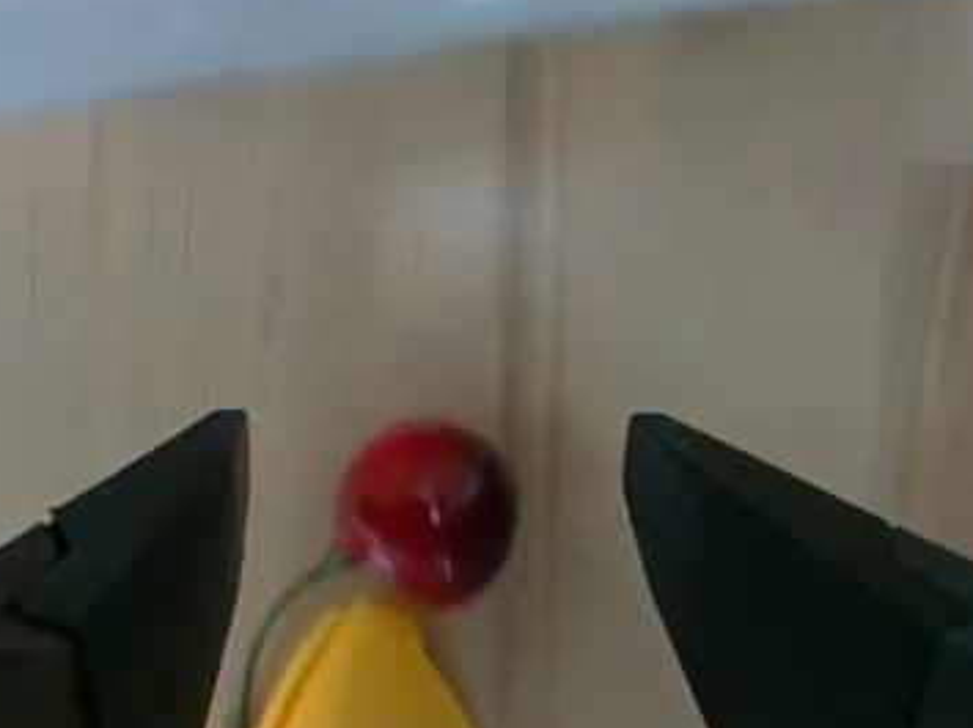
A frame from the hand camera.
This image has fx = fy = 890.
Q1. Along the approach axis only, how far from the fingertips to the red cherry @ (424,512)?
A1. 0.5 cm

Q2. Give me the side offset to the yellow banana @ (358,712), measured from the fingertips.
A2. left by 1.0 cm

